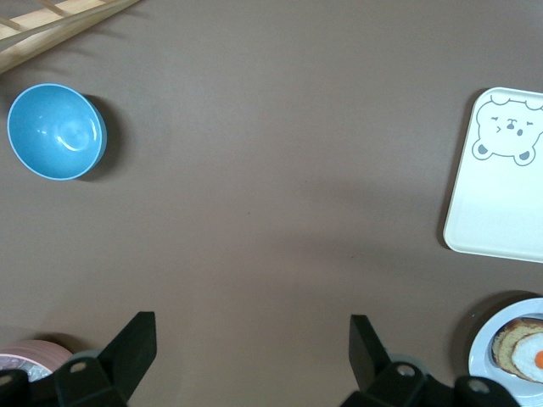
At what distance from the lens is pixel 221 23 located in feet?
1.595

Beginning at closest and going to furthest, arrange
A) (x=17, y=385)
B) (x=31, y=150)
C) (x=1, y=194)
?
(x=17, y=385) → (x=31, y=150) → (x=1, y=194)

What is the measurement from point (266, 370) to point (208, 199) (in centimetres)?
32.7

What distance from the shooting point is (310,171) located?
52.7 centimetres

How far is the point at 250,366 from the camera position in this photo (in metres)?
0.589

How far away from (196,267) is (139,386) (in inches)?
10.02

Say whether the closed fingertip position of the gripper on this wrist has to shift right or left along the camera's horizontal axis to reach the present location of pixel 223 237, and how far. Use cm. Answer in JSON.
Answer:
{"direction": "left", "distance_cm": 7.4}

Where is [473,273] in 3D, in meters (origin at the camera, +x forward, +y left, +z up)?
(0.561, -0.342, -0.114)

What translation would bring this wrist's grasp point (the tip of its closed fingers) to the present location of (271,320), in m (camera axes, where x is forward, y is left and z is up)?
(0.409, -0.005, -0.136)

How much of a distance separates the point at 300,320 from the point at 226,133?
0.340 metres

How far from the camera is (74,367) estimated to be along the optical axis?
0.347 ft

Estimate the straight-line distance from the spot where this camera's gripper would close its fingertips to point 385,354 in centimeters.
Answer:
6.9

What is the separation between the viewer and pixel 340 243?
1.803ft

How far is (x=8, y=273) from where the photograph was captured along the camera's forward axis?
0.553 metres

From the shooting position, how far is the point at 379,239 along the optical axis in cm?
54.8

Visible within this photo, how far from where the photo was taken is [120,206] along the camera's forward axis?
53.4 centimetres

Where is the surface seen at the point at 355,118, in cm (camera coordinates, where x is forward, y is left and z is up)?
(51.3, -12.8, 13.9)

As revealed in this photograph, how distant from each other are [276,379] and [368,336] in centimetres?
53.5

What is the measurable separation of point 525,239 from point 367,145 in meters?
0.316

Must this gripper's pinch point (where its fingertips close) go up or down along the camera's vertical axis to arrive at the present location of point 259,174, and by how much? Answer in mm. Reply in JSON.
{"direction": "up", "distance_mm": 115}

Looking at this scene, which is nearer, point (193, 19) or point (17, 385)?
point (17, 385)

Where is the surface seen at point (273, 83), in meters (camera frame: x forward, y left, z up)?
(0.502, 0.001, 0.189)

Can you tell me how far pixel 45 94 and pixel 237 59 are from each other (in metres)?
0.277

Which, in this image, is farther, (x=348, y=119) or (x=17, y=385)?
(x=348, y=119)

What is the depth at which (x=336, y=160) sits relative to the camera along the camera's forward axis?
1.720 feet

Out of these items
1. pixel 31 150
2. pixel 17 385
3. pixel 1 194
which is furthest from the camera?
pixel 1 194
